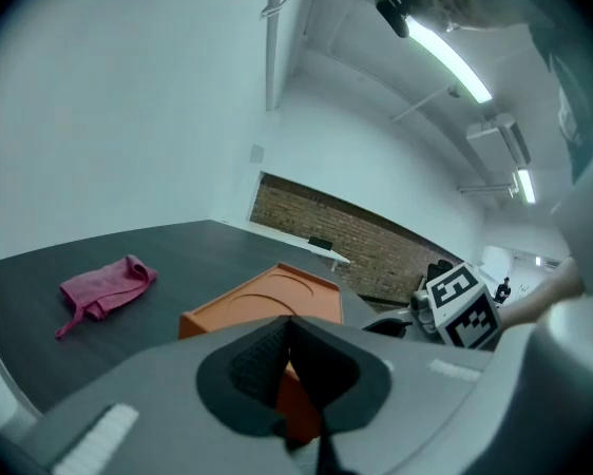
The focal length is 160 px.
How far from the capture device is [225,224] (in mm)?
1052

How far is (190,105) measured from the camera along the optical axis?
41.3 cm

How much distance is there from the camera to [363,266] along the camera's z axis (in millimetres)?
2238

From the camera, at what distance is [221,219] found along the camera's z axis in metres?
1.19

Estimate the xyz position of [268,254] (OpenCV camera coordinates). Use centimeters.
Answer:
(-11.9, 7.4, 66.7)

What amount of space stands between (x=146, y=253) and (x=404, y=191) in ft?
8.79

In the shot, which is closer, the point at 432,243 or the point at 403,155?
the point at 403,155

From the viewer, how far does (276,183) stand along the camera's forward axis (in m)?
1.88

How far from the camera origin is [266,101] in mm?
1310

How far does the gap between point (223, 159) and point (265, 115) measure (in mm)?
1049

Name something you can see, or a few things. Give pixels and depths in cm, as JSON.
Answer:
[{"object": "box", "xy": [271, 300], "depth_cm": 19.3}]

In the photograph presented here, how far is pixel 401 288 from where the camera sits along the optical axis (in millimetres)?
2434

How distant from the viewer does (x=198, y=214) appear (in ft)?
2.76

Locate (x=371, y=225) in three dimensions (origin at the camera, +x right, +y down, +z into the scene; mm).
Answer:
(1066, -173, 2157)

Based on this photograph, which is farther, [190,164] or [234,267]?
[190,164]

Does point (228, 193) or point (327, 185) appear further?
point (327, 185)

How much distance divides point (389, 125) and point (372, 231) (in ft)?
5.19

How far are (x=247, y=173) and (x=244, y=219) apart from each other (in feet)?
1.65
